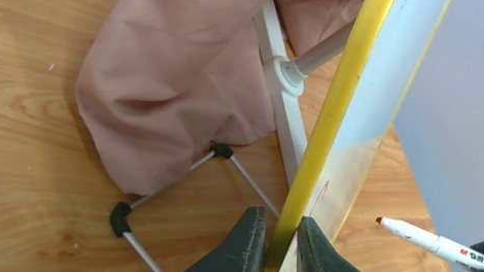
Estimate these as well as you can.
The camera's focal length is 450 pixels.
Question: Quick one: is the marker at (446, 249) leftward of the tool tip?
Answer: No.

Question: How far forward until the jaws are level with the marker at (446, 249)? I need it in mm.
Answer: 23 mm.

